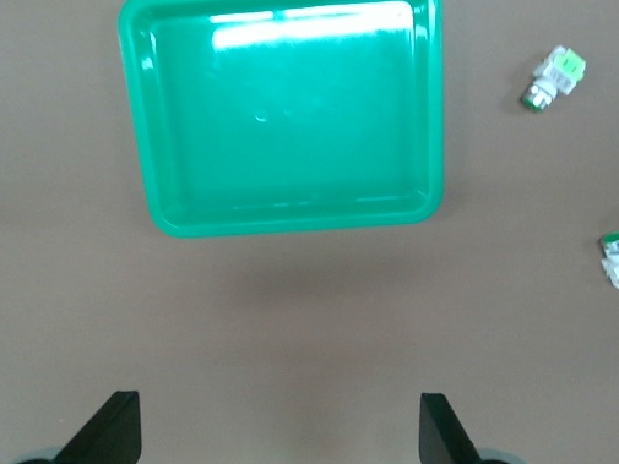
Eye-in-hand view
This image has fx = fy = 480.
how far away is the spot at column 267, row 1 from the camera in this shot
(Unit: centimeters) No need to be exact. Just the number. 49
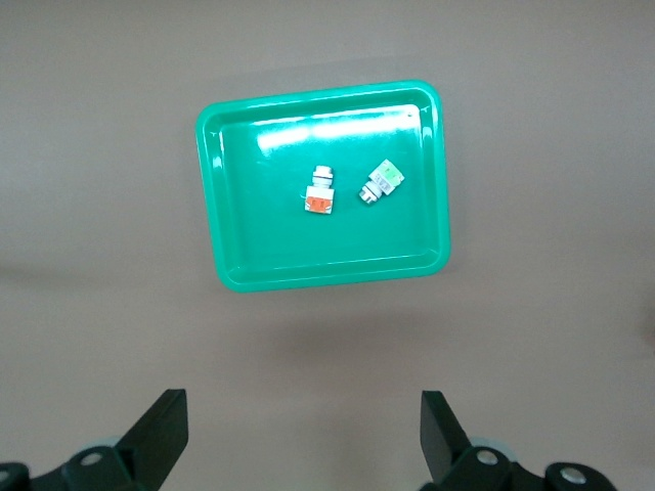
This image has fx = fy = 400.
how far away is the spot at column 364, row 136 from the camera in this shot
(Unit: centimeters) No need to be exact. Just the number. 56
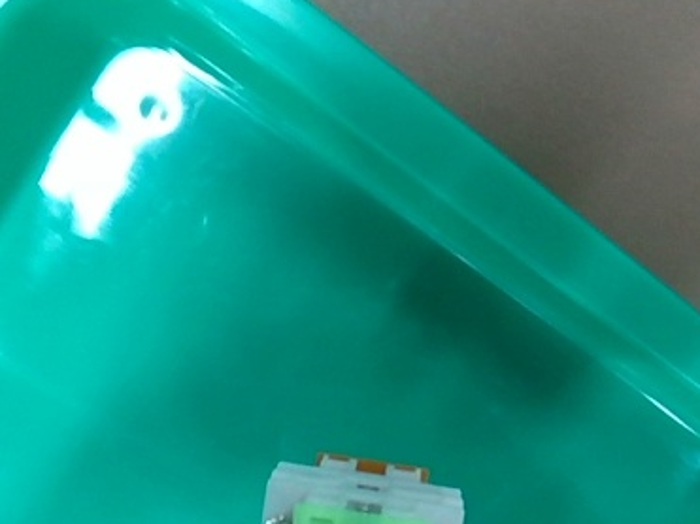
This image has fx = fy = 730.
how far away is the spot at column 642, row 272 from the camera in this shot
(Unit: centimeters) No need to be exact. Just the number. 16
